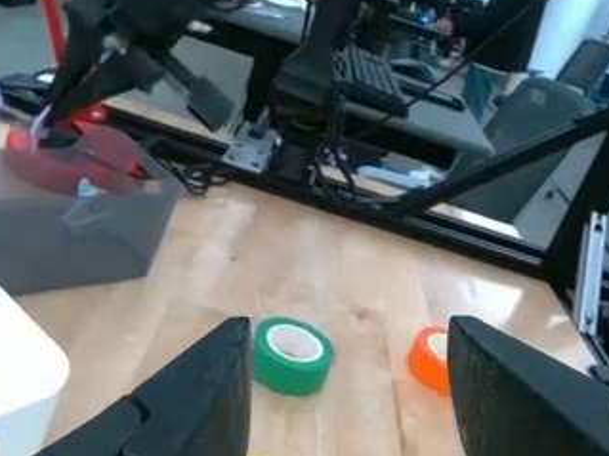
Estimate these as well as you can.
Prompt: Distance, the spot at pixel column 293, row 250 to the spot at pixel column 25, row 260 in m? Use a full sentence.
Response: Measured in 3D, the distance from the spot at pixel column 293, row 250 to the spot at pixel column 25, row 260 is 0.285 m.

Prompt: So how far away from us is the spot at pixel column 209, row 35 in this picture in m? Use a full sentence.
Response: The z-distance from the camera to the spot at pixel column 209, row 35 is 1.052 m.

Prompt: Straight-line distance, the spot at pixel column 256, row 84 to the spot at pixel column 417, row 355 in m? Use a full sentence.
Response: The direct distance between the spot at pixel column 256, row 84 and the spot at pixel column 417, row 355 works out to 0.658 m.

